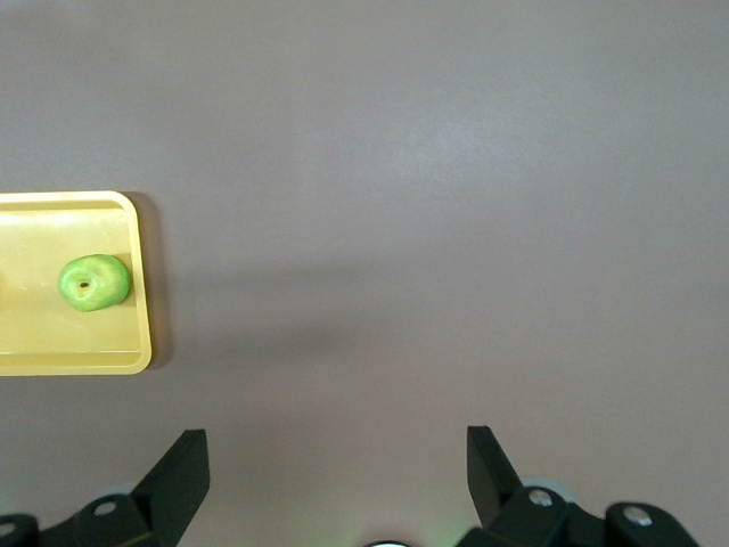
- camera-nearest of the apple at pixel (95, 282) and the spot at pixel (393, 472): The apple at pixel (95, 282)
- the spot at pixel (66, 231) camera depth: 25 inches
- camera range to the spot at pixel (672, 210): 24 inches
